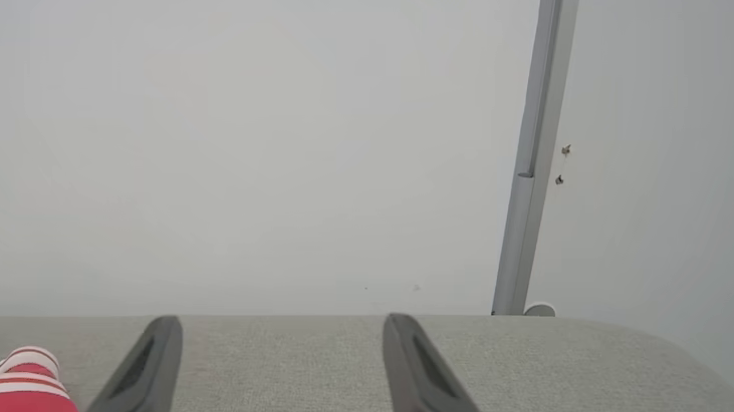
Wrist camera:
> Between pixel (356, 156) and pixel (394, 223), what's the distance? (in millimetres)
~97 mm
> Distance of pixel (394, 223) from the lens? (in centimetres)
About 63.6 cm.
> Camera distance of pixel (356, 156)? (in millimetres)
Its depth is about 605 mm.
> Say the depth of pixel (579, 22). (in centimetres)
It's roughly 65.0 cm from the lens.
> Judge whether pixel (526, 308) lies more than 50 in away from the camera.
No.
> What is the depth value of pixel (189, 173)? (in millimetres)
It's about 580 mm away.
